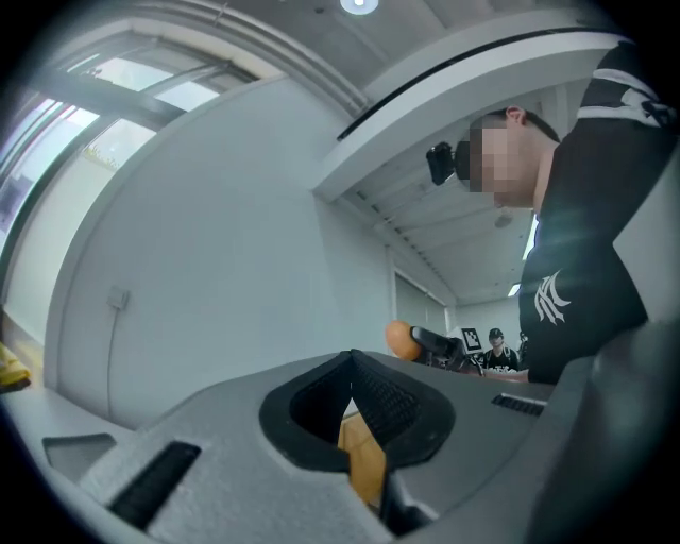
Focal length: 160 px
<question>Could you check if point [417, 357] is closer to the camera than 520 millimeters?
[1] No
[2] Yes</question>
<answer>2</answer>
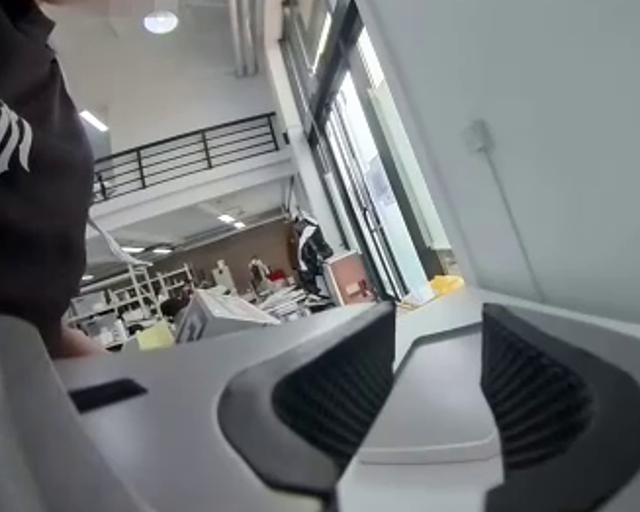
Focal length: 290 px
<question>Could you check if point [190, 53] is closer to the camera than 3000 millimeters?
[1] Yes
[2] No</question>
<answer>2</answer>
